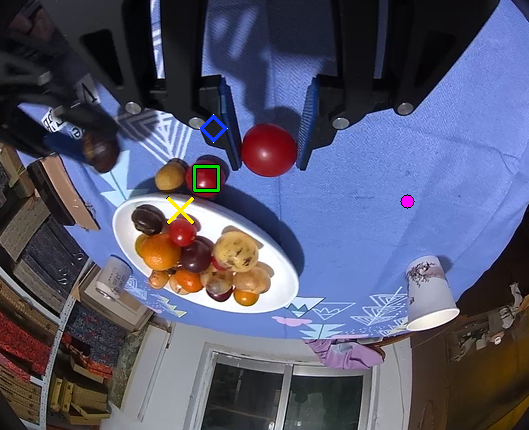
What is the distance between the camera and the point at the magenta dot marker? Close to 0.169 m.
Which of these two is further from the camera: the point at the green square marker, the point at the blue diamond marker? The point at the green square marker lies farther out.
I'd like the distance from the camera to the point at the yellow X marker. It's 0.223 m away.
